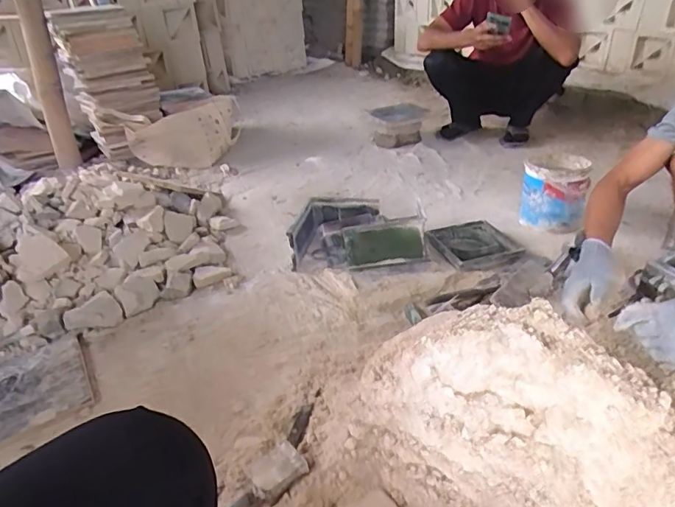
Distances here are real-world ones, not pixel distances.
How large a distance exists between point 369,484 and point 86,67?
1.646m

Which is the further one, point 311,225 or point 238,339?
point 311,225

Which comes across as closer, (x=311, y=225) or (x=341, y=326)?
(x=341, y=326)

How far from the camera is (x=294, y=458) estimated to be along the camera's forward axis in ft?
2.391

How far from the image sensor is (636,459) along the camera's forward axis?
2.108ft

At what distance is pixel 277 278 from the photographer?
1.278m

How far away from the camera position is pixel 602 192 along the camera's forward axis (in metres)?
1.005

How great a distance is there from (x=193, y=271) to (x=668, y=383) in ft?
3.403

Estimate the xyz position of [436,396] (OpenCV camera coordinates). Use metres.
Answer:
(0.154, 0.223, 0.762)

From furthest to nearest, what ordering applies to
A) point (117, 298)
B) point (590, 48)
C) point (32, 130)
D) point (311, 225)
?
point (590, 48)
point (32, 130)
point (311, 225)
point (117, 298)

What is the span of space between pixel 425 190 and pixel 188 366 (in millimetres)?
1052

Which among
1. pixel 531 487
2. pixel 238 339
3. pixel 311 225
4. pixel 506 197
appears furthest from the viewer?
pixel 506 197

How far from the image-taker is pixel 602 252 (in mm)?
916

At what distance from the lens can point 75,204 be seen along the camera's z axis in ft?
4.568

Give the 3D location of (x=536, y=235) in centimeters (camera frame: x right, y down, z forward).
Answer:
(57.2, -5.2, 140.1)

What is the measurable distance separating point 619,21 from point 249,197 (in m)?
1.981

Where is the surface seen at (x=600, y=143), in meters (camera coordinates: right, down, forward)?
(1.136, -0.476, 2.110)

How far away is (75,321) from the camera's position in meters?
1.102

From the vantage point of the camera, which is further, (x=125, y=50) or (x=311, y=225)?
(x=125, y=50)

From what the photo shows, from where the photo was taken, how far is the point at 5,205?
4.420 ft

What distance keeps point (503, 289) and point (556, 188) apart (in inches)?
15.51

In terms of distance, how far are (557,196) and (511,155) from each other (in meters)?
0.558

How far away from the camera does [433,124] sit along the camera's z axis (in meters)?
2.163
